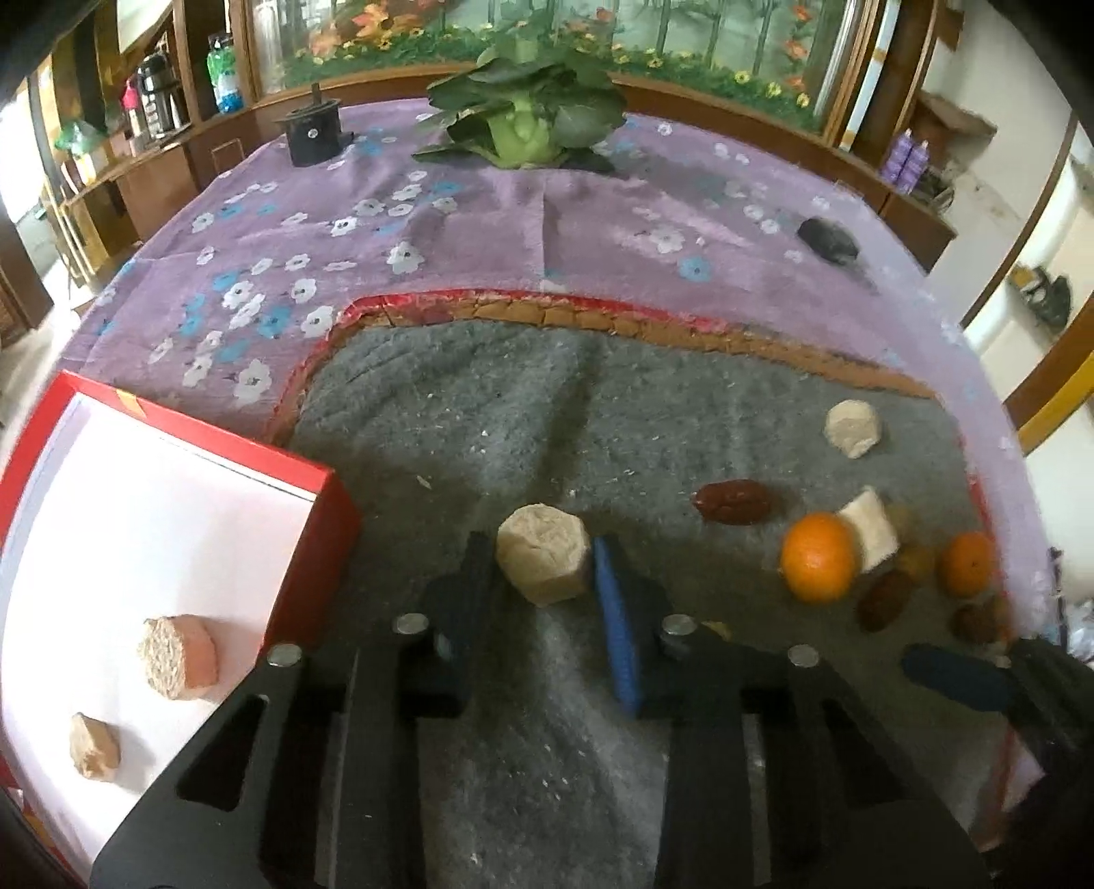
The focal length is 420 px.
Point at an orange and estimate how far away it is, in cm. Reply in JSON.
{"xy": [818, 563], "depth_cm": 11.2}
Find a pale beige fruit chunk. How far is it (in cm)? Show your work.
Pixel: (541, 548)
Edges: (530, 505), (558, 600)
Apparent size = sqrt((558 - 530)**2 + (600 - 505)**2) = 99 px
Actual size ~ 3.0 cm
Distance from the camera = focal length * actual size / apparent size = 420 * 3.0 / 99 = 12.7 cm
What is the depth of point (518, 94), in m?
0.23
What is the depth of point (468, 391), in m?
0.16
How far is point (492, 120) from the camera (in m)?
0.25
